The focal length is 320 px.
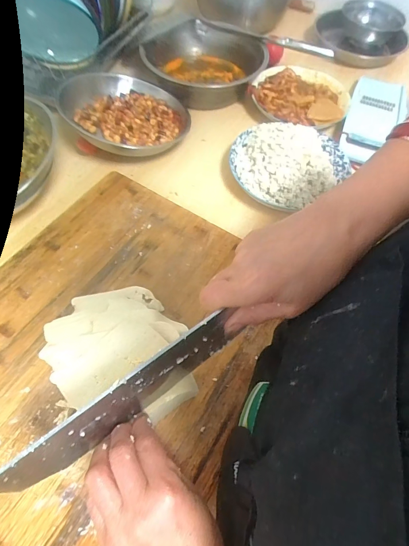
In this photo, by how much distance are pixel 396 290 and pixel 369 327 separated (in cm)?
2.5

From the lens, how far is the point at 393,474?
0.127 meters

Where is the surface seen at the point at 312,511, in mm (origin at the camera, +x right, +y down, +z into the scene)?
(51, 113, 154)

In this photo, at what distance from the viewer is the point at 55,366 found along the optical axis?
1.108ft

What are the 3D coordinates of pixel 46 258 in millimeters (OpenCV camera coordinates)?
(-215, -19, 440)

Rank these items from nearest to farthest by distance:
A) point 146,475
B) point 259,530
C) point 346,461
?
point 346,461 < point 259,530 < point 146,475

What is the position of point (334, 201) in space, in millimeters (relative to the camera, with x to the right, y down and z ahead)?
(98, -54, 245)

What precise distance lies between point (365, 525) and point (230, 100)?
67.2 cm

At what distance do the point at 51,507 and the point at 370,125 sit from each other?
0.785m

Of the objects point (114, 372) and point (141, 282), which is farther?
point (141, 282)

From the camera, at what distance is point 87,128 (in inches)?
22.20

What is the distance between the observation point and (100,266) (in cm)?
44.4

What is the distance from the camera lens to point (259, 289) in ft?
0.746

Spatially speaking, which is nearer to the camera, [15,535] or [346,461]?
[346,461]

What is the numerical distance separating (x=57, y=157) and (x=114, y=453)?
0.517 meters

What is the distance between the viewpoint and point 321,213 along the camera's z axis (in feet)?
0.788

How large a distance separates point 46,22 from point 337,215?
687 millimetres

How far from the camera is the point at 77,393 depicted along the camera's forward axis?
0.330m

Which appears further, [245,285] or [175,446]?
[175,446]

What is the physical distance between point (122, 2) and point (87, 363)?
2.583 ft

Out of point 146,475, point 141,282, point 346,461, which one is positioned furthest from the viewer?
point 141,282

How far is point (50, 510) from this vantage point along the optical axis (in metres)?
0.307

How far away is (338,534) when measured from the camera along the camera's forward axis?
0.139 m
